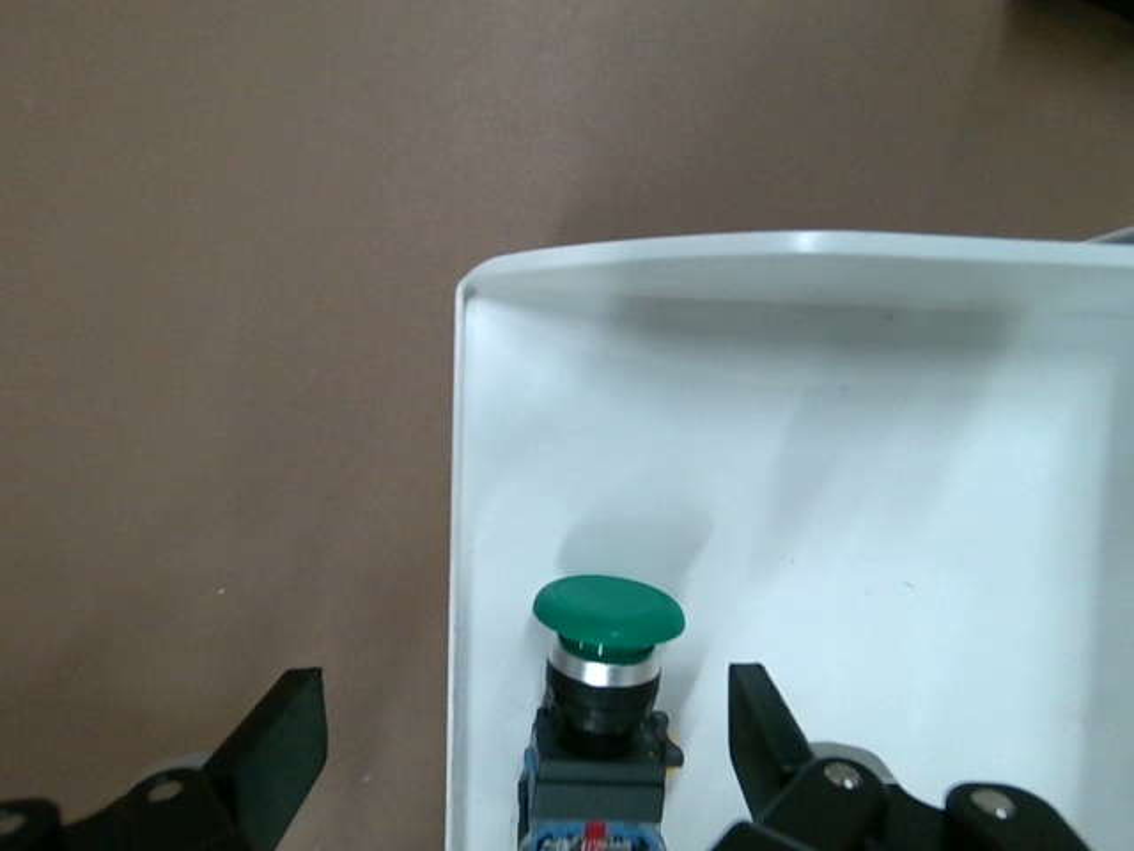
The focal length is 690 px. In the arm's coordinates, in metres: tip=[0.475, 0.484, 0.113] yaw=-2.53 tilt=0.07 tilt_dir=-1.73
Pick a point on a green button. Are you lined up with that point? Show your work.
Green button: at (608, 619)
Spot straight below the gripper: (527, 633)
Offset right in the picture: about 0.019 m
Offset up in the picture: about 0.013 m
Picture right, in the arm's axes = (cos(yaw), sin(yaw)) = (cos(-2.53), sin(-2.53)) = (-0.819, -0.574)
Picture up, in the arm's axes = (-sin(yaw), cos(yaw)) = (0.574, -0.819)
Move = offset right * picture right + offset up * picture up = 0.019 * (-0.819, -0.574) + 0.013 * (0.574, -0.819) = (-0.008, -0.022) m
New position = tip + move = (0.475, 0.484) + (-0.008, -0.022) = (0.467, 0.462) m
Distance to move = sqrt((-0.008)^2 + (-0.022)^2) = 0.023 m
Lined up (within 0.02 m)? 0.023 >= 0.02, so no
